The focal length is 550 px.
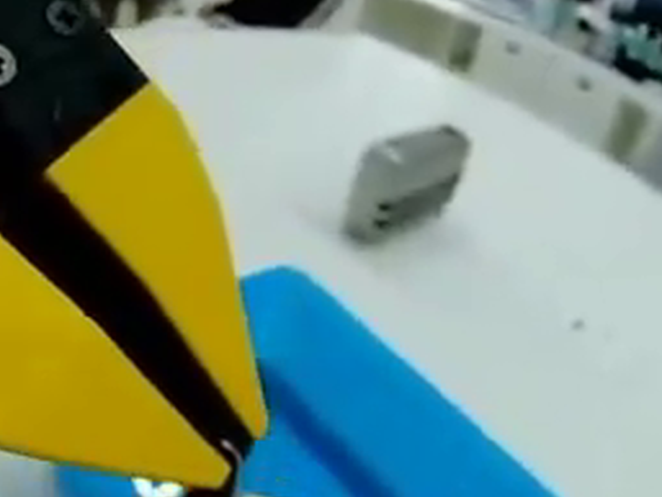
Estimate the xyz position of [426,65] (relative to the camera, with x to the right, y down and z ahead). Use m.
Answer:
(0.191, -0.337, 0.978)

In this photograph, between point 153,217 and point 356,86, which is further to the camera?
point 356,86

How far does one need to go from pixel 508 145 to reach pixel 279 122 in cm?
33.4

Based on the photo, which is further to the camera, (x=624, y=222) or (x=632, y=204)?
(x=632, y=204)

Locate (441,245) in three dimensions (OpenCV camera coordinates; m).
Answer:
(0.087, -0.001, 0.416)

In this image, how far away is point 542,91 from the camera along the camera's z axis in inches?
94.79

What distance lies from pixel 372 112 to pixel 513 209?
0.715 ft

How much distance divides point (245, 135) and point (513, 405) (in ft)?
1.082

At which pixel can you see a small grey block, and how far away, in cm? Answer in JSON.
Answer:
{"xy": [410, 178], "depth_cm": 36.9}

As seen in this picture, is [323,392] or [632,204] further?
[632,204]

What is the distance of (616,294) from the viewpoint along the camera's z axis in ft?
1.447

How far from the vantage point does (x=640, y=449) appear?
11.34 inches

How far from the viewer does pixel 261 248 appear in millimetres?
347

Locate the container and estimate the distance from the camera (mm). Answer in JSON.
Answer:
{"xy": [426, 490], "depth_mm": 200}

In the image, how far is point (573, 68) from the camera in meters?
2.297

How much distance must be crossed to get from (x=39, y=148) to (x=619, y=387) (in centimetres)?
38.3

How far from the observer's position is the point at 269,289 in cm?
23.2

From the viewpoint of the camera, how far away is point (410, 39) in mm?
3027

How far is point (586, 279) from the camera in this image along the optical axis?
446 millimetres
